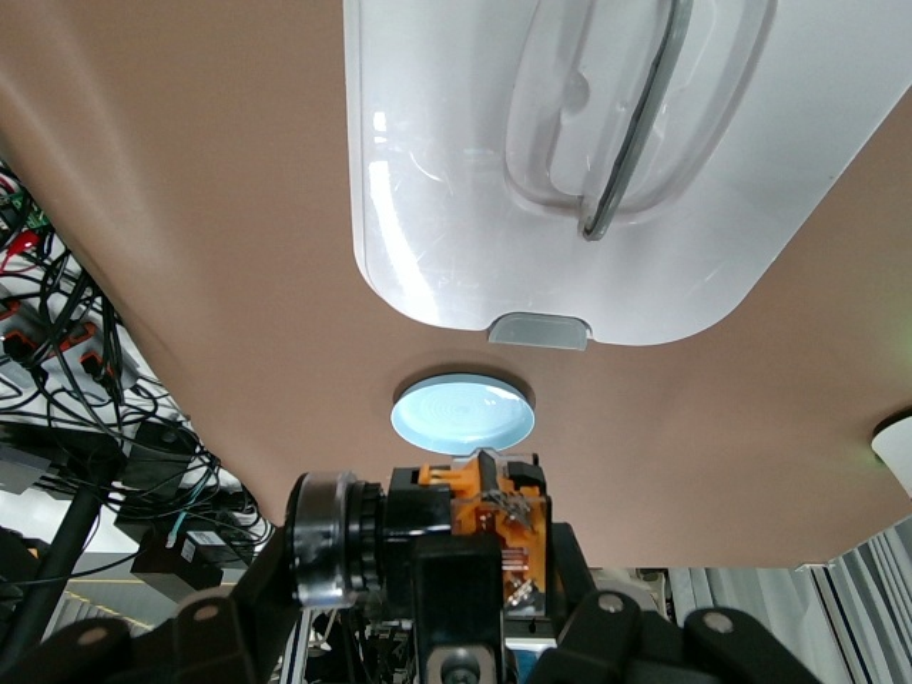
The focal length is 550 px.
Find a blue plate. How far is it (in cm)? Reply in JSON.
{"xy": [458, 413], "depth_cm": 71.0}
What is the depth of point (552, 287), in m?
0.320
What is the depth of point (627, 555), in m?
1.157
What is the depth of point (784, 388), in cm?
66.5
